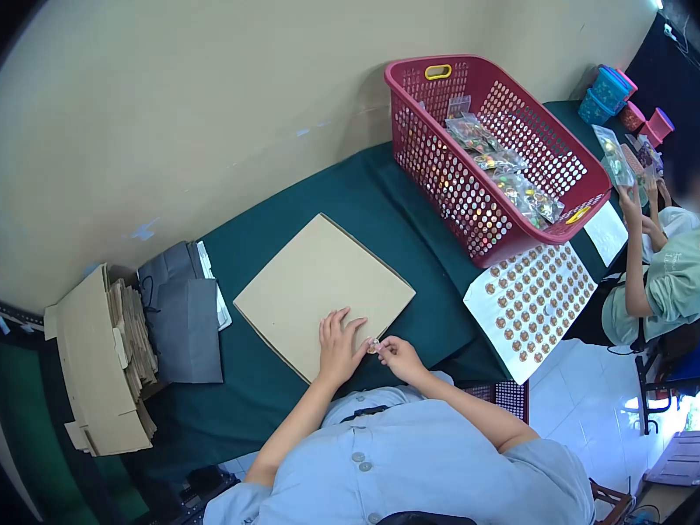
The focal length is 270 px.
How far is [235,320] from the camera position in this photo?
0.671 metres

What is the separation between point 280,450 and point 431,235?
0.621 m

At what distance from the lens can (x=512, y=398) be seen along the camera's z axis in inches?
42.62

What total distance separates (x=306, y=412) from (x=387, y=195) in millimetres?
596

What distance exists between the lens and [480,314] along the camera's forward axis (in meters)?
0.617

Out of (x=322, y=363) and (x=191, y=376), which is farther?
(x=191, y=376)

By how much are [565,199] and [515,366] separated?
0.501 meters

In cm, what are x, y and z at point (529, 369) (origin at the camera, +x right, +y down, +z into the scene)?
(47.4, 28.5, 55.4)

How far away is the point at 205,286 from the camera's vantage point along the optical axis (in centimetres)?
69.1

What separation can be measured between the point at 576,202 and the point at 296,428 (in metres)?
0.864

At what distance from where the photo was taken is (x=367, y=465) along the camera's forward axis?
0.221m

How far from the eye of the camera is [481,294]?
0.634m

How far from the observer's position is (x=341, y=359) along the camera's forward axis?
506mm

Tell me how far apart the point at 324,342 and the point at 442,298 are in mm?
319

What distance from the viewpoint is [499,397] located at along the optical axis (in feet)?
3.858

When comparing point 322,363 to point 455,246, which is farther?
point 455,246

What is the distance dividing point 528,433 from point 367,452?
30.1cm

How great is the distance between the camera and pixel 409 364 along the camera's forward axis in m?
0.466

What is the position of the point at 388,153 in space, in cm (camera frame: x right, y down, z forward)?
(12.2, -35.3, 81.2)

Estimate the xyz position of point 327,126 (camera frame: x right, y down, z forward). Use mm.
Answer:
(-65, -376, 677)
